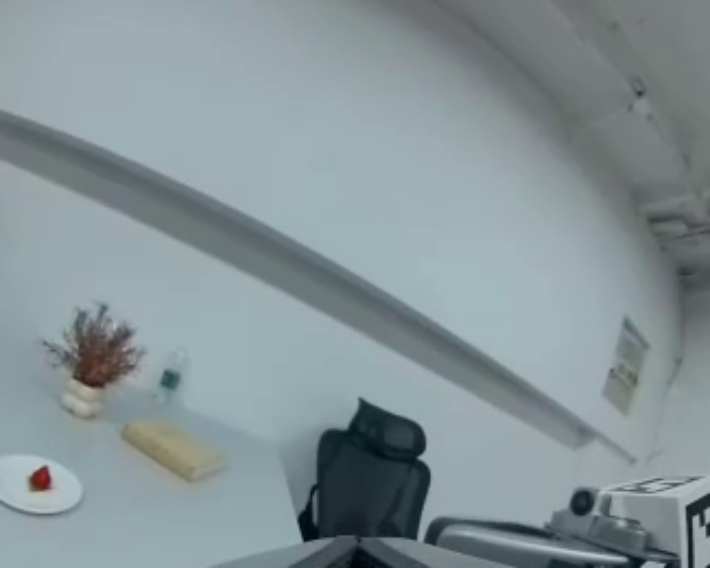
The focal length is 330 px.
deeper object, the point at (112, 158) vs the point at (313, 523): the point at (112, 158)
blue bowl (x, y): not in frame
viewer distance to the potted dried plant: 0.628 m
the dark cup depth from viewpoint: not found
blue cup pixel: no blue cup in view
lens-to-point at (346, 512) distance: 0.893 m
